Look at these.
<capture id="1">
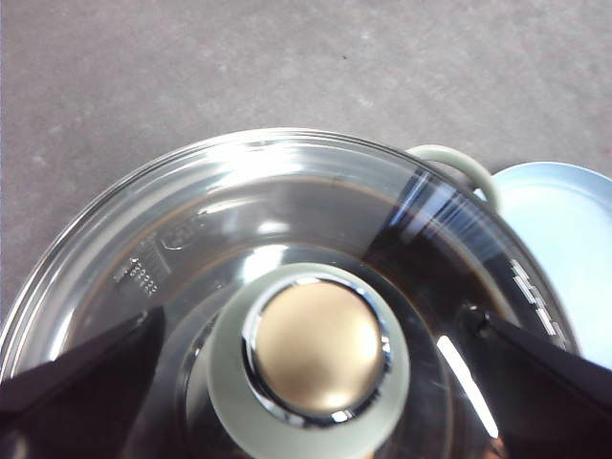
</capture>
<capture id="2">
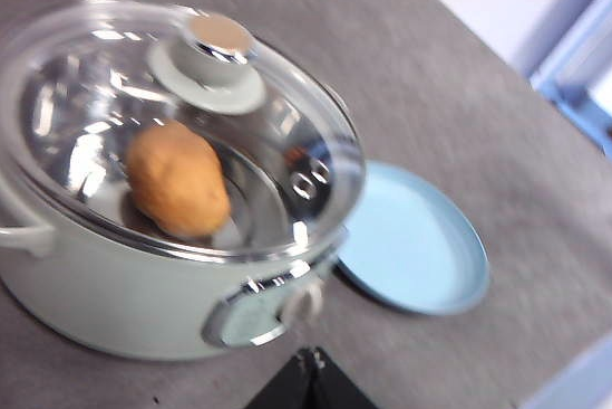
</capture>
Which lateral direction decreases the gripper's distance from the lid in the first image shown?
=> Right.
